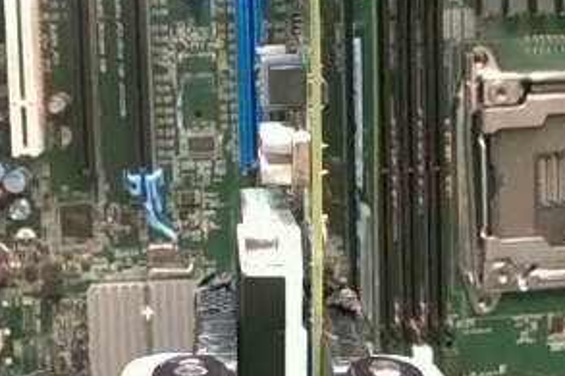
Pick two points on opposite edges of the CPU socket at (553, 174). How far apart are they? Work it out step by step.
Real size ≈ 8.3 cm
Endpoints: (551, 72), (557, 288)
Size in pixels = sqrt((557 - 551)^2 + (288 - 72)^2) = 216 px
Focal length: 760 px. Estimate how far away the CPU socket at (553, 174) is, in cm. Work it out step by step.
Depth = focal length * real size / size in pixels = 760 * 8.3 / 216 = 29.2 cm
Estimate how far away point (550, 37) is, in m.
0.289
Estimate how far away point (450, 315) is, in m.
0.293
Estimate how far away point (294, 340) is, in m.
0.123
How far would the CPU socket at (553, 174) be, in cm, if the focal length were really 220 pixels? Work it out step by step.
Depth = focal length * real size / size in pixels = 220 * 8.3 / 216 = 8.5 cm
